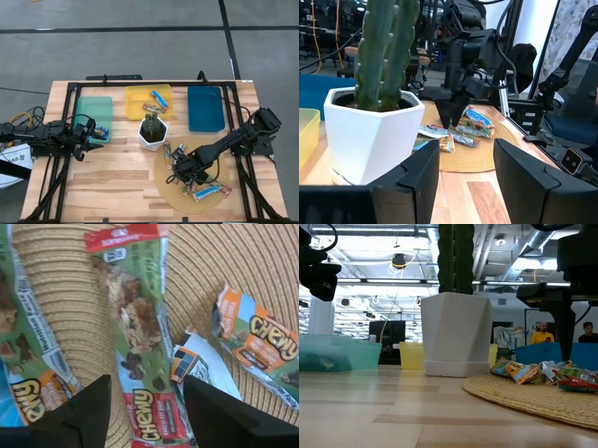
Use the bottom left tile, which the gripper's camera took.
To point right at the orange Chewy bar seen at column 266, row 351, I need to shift 70 millimetres to the right and 9 millimetres up.
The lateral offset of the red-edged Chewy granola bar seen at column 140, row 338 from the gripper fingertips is 4 millimetres to the left.
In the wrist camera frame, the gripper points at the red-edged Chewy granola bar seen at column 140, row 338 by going up.
